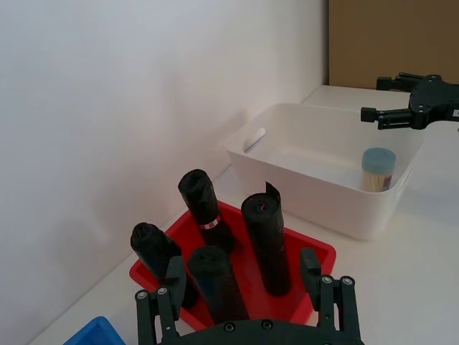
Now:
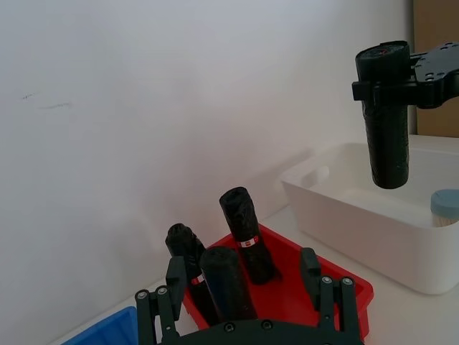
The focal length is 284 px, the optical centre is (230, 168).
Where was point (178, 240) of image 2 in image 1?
[148, 243]
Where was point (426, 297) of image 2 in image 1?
[363, 242]
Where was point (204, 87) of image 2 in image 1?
[133, 51]
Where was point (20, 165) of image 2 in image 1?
out of view
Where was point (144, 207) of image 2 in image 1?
[81, 201]
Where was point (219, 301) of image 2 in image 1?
[213, 301]
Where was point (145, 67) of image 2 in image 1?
[55, 29]
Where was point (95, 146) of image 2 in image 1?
[3, 142]
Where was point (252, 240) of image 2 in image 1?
[215, 221]
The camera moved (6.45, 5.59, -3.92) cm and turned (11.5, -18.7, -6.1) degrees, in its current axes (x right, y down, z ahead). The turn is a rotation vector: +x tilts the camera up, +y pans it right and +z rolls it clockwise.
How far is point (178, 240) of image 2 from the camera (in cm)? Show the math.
Match in image 1: (148, 243)
Lens distortion: small
Corrected for the turn = (148, 243) rotated by (-11.5, 18.7, 6.1) degrees = (230, 299)
Shift in y = 299 - 240 = 59 px
Pixels from centre = 299 - 168 = 131 px
Depth = (focal length * move down - pixels from centre * move ahead) / shift = (284 * 5.59 - 131 * (-3.92)) / 59 = (1587.56 - (-513.52)) / 59 = 2101.08 / 59 = 35.6 cm
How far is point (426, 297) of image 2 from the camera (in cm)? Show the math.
Match in image 1: (363, 242)
Lens distortion: small
Corrected for the turn = (363, 242) rotated by (-11.5, 18.7, 6.1) degrees = (508, 363)
Shift in x = 508 - 426 = 82 px
Pixels from centre = 508 - 230 = 278 px
Depth = (focal length * move right - pixels from centre * move ahead) / shift = (284 * 6.45 - 278 * (-3.92)) / 82 = (1831.8 - (-1089.76)) / 82 = 2921.56 / 82 = 35.6 cm
